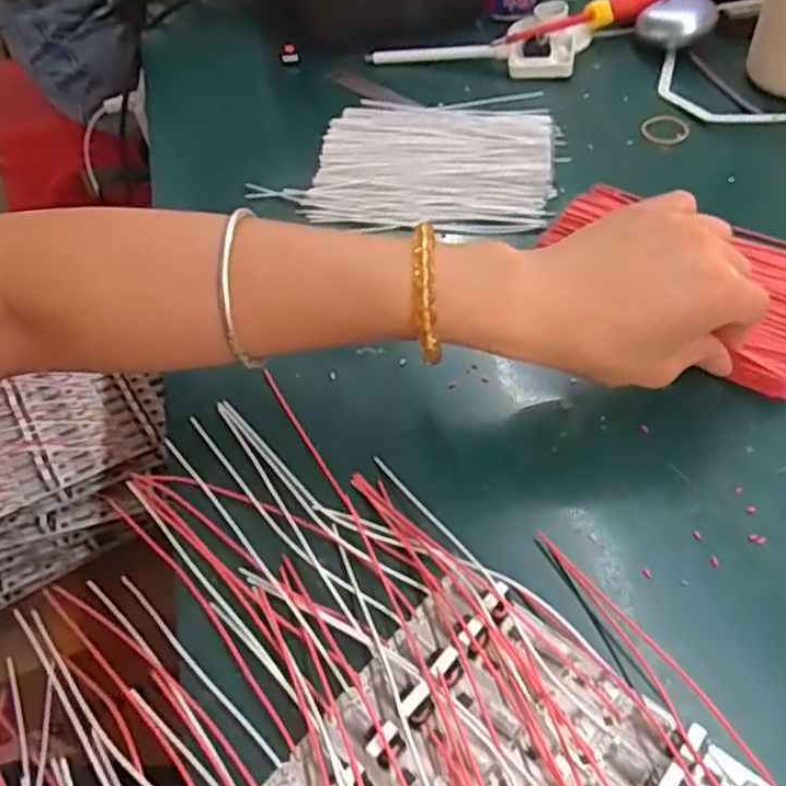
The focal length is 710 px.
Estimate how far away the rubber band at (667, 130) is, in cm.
46.9
